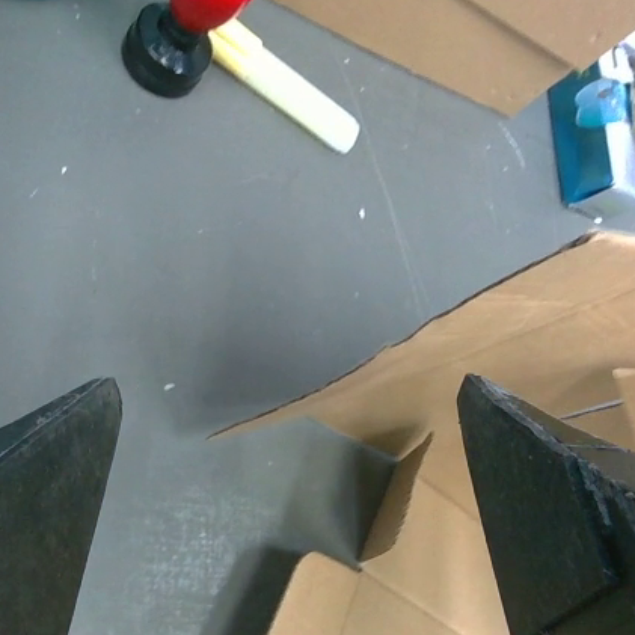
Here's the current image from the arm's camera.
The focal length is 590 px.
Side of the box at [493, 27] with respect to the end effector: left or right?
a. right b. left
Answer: a. right
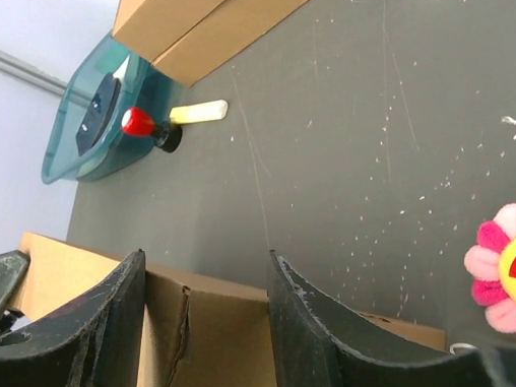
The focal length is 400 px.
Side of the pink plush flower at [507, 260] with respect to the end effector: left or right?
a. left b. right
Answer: b. right
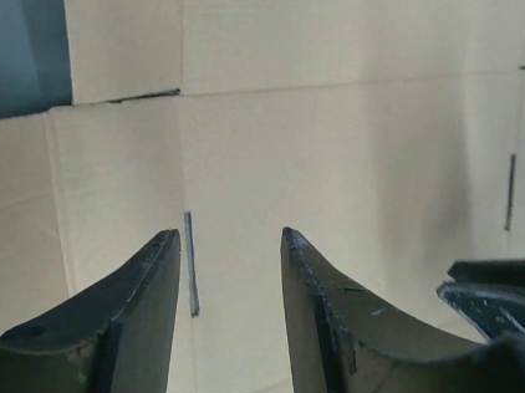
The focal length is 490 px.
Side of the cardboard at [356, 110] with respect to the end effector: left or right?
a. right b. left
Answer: a. right
